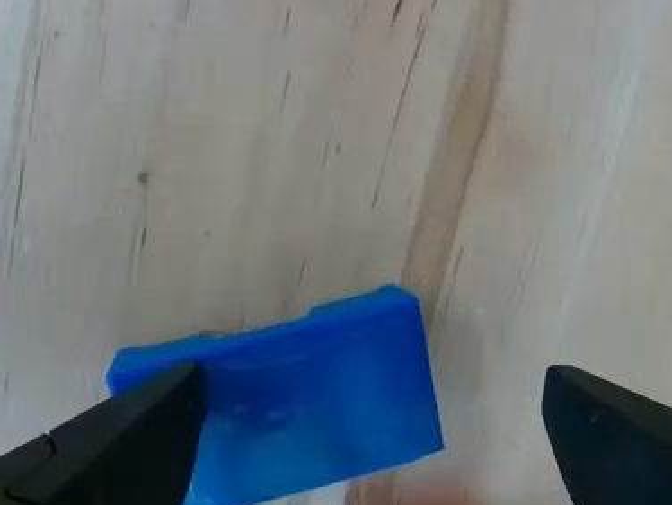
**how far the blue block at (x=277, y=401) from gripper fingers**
0.018m.

